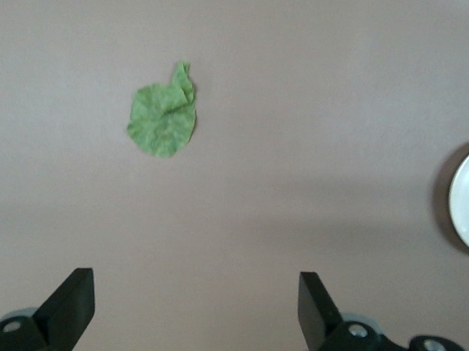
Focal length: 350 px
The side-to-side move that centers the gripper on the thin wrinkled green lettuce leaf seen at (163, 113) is 75mm to the left.
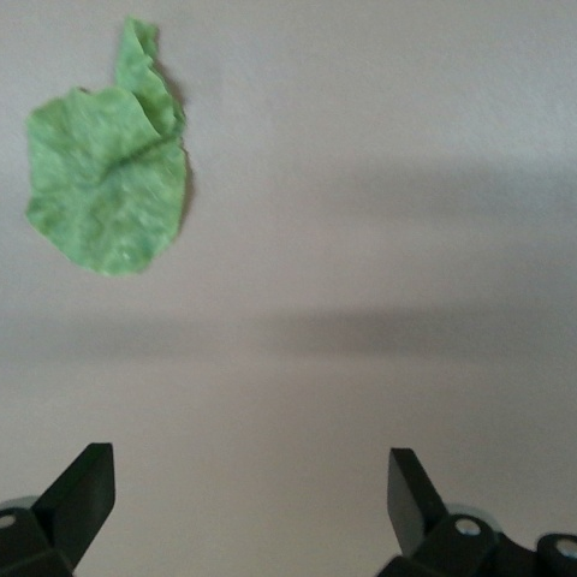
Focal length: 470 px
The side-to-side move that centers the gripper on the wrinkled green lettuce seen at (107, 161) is 94mm to the left.
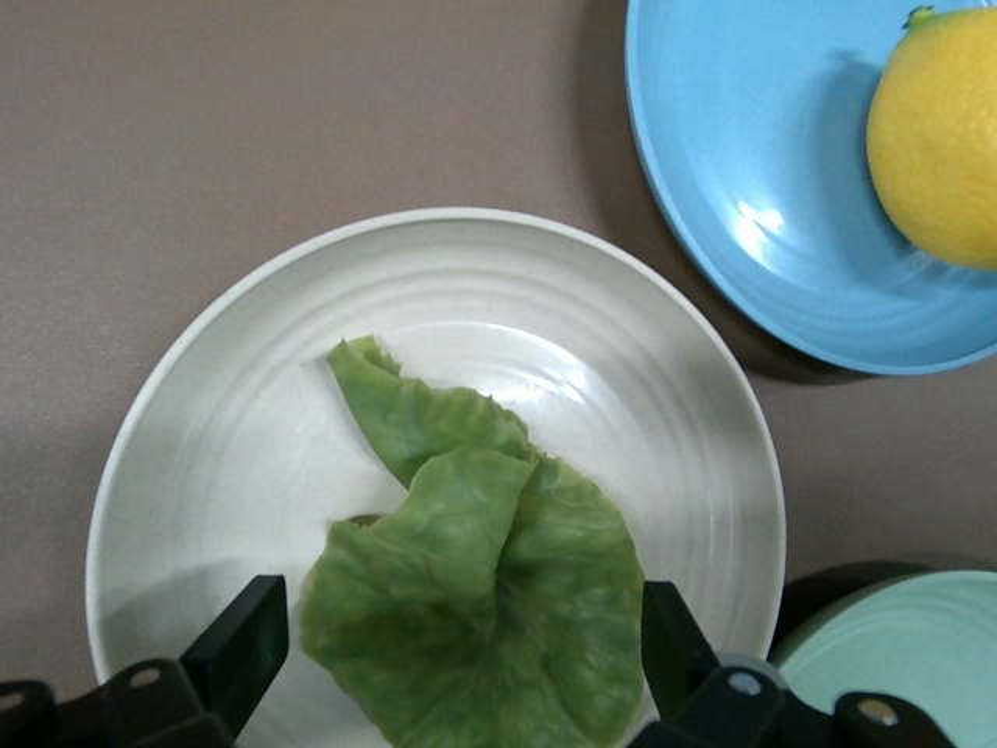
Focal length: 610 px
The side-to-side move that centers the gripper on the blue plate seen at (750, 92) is 97mm to the right.
